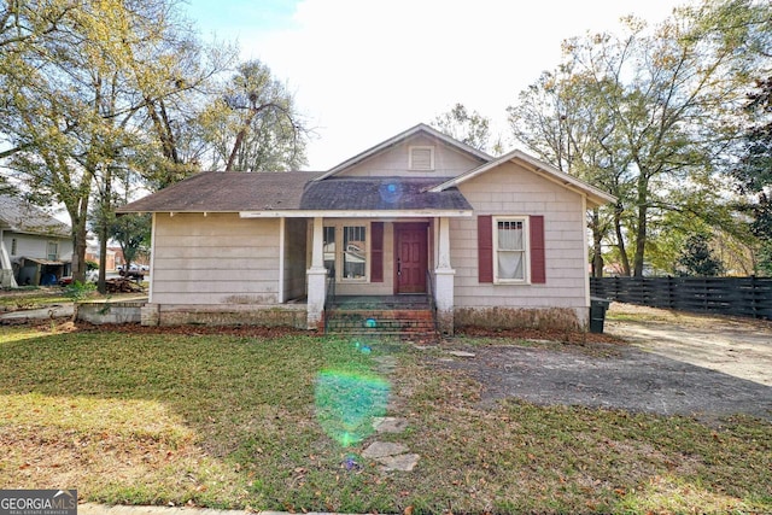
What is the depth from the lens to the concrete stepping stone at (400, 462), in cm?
295.5
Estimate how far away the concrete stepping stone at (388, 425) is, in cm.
365.4
